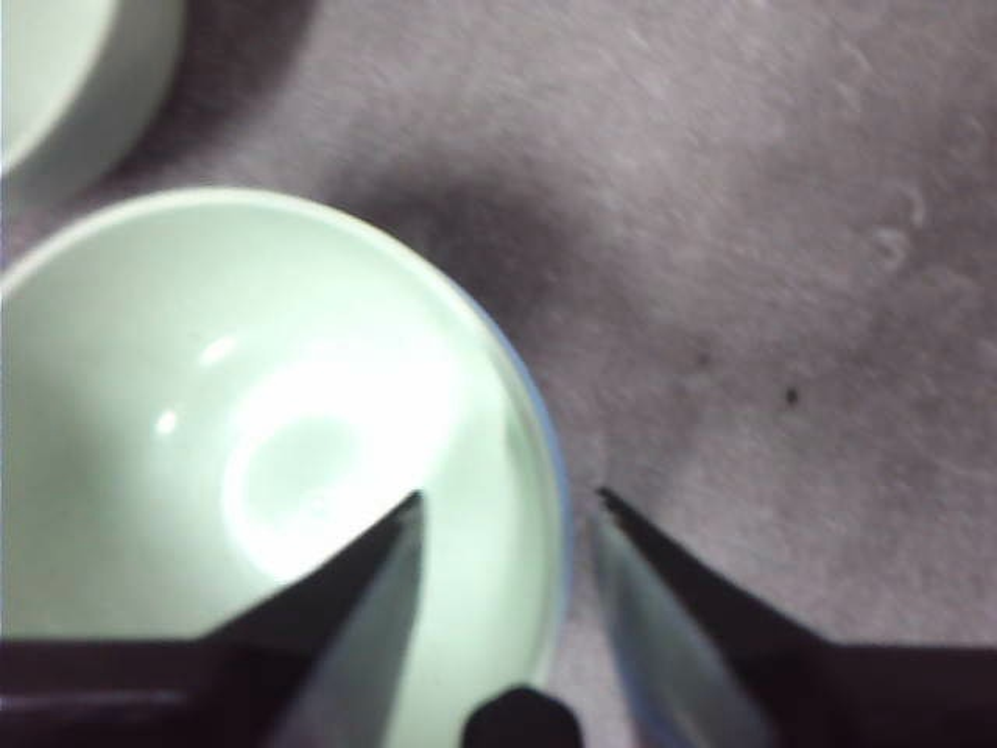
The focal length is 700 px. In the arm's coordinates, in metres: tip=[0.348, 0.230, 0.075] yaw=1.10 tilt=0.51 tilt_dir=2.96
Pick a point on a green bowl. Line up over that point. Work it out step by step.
Green bowl: pixel (240, 370)
Spot straight below the gripper: (528, 498)
Offset right in the image ≈ -0.082 m
Offset up in the image ≈ 0.033 m
Image right, in the arm's axes = (cos(yaw), sin(yaw)) = (cos(1.10), sin(1.10)) = (0.454, 0.891)
Image up, in the arm's axes = (-sin(yaw), cos(yaw)) = (-0.891, 0.454)
Move = offset right × image right + offset up × image up = -0.082 × (0.454, 0.891) + 0.033 × (-0.891, 0.454) = (-0.067, -0.058) m
Target = tip + move = (0.348, 0.230) + (-0.067, -0.058) = (0.281, 0.172) m
Distance to move = √((-0.067)² + (-0.058)²) = 0.089 m
Lined up before the move (within 0.02 m)? 0.089 ≥ 0.02, so no
